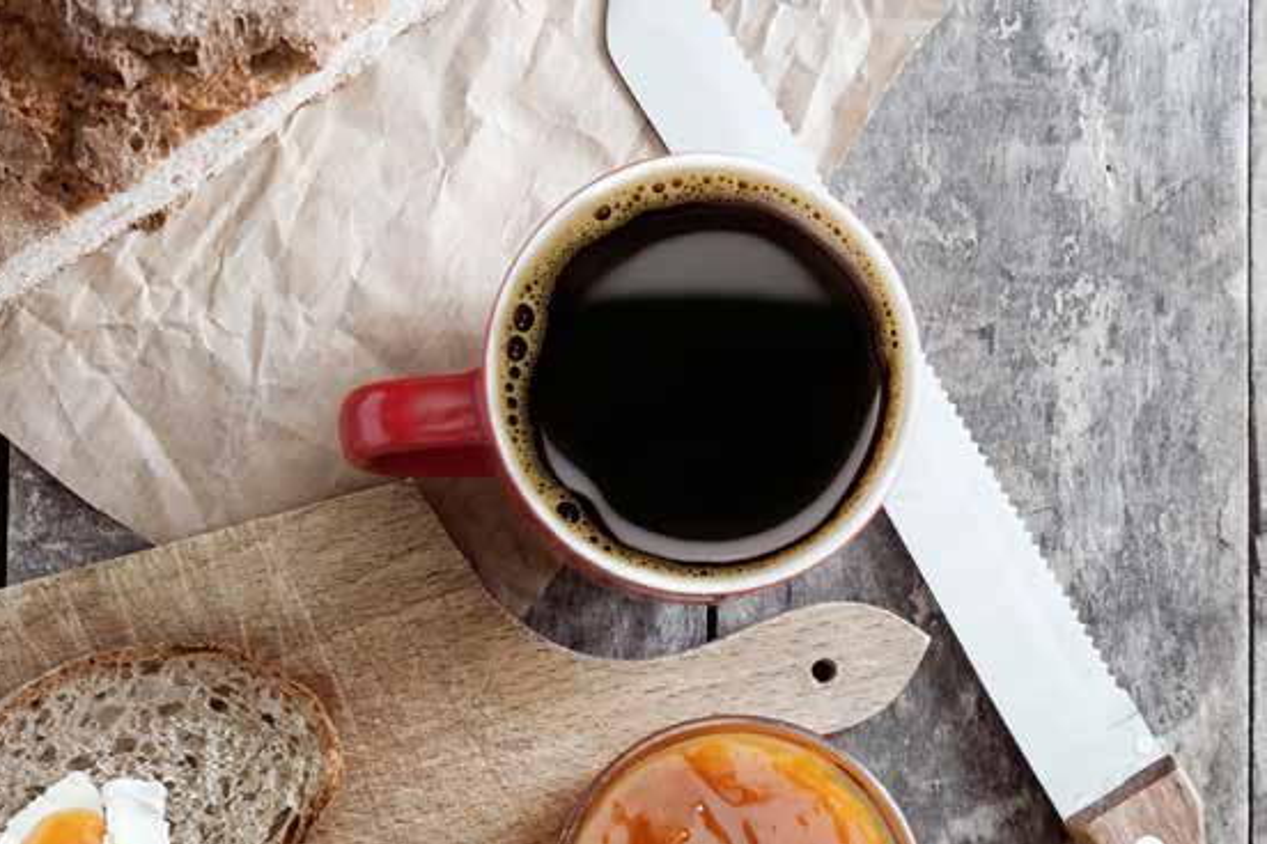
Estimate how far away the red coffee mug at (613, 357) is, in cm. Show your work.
Endpoints: (339, 408), (912, 408)
Actual size ≈ 12.0 cm
Apparent size = 912 − 339 = 573 px
Focal length ≈ 3970 px
Distance = focal length × actual size / apparent size = 3970 × 12.0 / 573 = 83.1 cm
